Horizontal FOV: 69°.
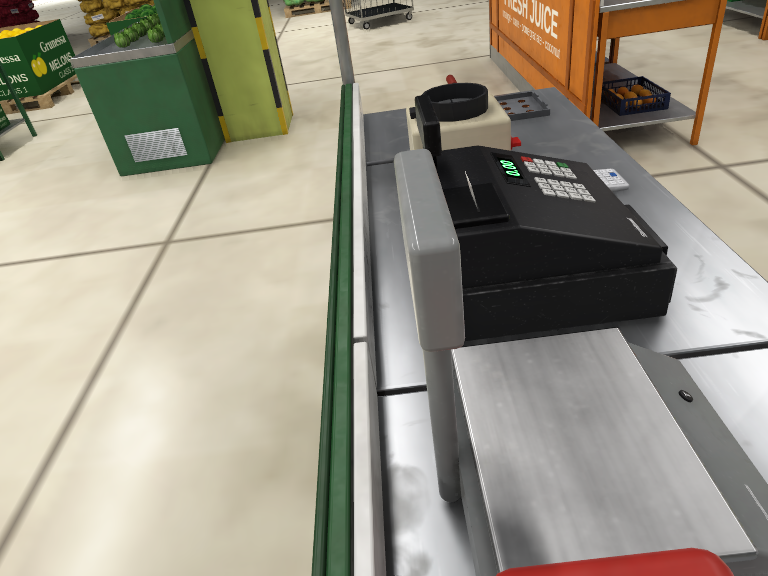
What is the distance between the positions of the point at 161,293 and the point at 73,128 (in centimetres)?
374.0

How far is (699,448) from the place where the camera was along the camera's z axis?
1.990 ft

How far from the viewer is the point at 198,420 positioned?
2.041m

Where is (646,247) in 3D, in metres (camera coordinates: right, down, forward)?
(0.396, -0.061, 0.838)

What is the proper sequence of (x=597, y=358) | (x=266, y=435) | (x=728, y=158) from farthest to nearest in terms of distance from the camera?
(x=728, y=158) → (x=266, y=435) → (x=597, y=358)

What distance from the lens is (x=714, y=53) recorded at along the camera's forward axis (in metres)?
3.093

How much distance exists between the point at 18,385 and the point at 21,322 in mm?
526

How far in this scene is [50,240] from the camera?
11.377 ft

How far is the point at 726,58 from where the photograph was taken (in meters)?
4.695

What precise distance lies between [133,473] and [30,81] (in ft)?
20.069

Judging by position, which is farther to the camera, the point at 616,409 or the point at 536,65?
the point at 536,65

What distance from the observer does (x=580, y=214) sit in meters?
0.886

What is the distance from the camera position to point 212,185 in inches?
152.00

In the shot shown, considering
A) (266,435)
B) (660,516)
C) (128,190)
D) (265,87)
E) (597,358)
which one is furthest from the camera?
(265,87)

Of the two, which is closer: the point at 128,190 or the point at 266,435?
the point at 266,435

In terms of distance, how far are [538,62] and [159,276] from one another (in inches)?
119.03

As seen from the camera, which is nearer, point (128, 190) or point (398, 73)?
point (128, 190)

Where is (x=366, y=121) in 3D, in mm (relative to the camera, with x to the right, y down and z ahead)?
(-60, -569, 1897)

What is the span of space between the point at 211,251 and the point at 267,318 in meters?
0.800

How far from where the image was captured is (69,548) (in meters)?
1.676

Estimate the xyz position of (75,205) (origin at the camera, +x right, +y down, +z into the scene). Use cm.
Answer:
(-215.8, -57.7, 388.3)

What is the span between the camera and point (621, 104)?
3409mm

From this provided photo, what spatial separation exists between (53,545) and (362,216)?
146.4 cm
